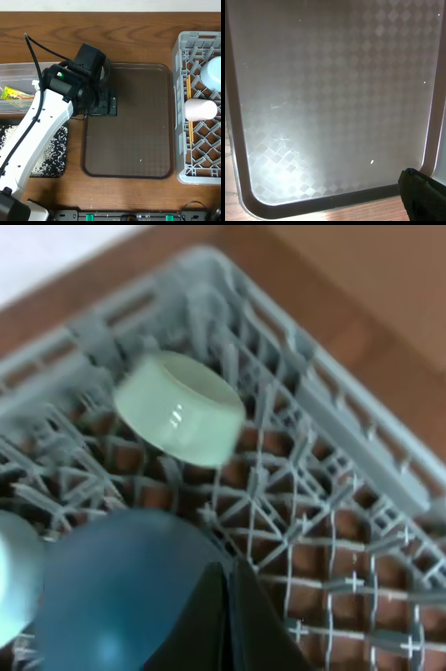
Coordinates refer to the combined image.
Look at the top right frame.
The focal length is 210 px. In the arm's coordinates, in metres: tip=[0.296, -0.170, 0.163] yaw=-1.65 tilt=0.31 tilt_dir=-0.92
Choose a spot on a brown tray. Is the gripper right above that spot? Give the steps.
Brown tray: pixel (334, 88)
Spot straight below the gripper: (276, 101)
Error right in the image ~ 0.073 m
Error up in the image ~ 0.015 m
Image right, in the arm's axes = (cos(yaw), sin(yaw)) = (cos(-1.65), sin(-1.65)) = (-0.079, -0.997)
Image up, in the arm's axes = (-sin(yaw), cos(yaw)) = (0.997, -0.079)
Move = error right * image right + error up * image up = 0.073 * (-0.079, -0.997) + 0.015 * (0.997, -0.079) = (0.009, -0.074) m
Target = tip + move = (0.296, -0.170) + (0.009, -0.074) = (0.305, -0.244) m
Length of the move = sqrt(0.009**2 + (-0.074)**2) = 0.075 m
Lined up (within 0.02 m)? 0.075 >= 0.02, so no
